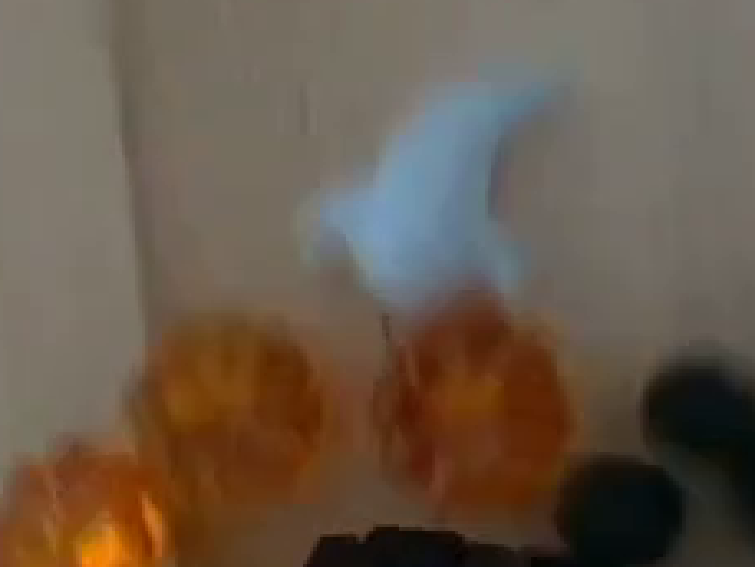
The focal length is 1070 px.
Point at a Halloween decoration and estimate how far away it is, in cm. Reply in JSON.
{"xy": [469, 403], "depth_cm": 11.8}
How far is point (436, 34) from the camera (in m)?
0.13
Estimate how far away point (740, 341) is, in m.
0.12
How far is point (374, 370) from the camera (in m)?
0.13
